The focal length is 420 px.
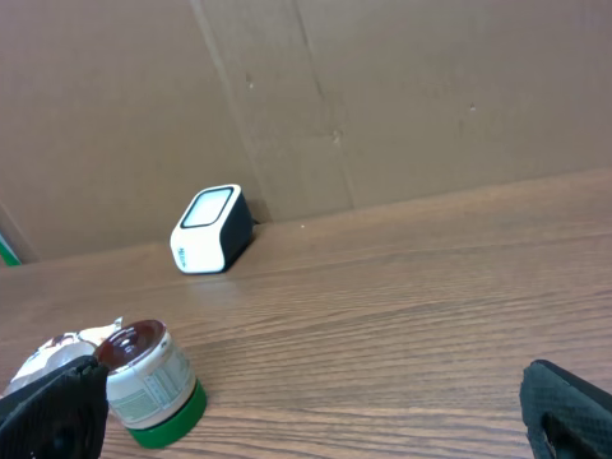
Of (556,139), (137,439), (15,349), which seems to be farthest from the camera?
(15,349)

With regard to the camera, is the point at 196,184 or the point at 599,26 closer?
the point at 599,26

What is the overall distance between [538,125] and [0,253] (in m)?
1.164

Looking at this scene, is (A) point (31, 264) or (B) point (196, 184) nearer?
(B) point (196, 184)

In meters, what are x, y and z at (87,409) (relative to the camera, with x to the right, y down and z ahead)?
(-0.046, 0.038, 0.089)

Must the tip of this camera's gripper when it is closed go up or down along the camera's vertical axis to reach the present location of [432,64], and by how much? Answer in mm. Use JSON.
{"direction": "up", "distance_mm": 247}

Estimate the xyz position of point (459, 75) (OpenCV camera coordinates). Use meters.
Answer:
(0.198, -0.197, 0.520)

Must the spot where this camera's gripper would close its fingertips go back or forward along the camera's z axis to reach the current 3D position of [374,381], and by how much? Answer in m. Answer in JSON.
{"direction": "forward", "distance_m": 0.234}

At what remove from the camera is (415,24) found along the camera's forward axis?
0.507 m

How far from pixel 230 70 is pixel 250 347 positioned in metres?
0.400

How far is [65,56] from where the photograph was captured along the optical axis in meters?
0.682

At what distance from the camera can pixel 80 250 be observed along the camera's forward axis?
3.010ft

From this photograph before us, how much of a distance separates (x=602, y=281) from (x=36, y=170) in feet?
3.100

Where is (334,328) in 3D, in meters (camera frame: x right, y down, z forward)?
(0.029, 0.097, 0.405)

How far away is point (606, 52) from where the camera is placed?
1.516ft

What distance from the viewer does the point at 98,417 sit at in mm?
94

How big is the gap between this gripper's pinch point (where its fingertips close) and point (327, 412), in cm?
24.6

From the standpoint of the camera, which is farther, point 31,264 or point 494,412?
point 31,264

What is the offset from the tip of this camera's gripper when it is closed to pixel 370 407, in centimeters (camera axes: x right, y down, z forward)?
(4.5, 9.9, 21.4)

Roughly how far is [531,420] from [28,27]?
0.849 meters

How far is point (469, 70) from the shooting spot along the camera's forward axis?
51.4 centimetres

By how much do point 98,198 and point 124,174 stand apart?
96 millimetres

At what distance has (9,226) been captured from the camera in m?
0.956

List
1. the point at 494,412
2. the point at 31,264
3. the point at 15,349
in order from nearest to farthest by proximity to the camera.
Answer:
the point at 494,412, the point at 15,349, the point at 31,264

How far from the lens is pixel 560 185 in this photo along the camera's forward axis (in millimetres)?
513

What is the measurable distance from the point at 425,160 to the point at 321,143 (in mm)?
153

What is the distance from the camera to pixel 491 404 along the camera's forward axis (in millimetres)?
278
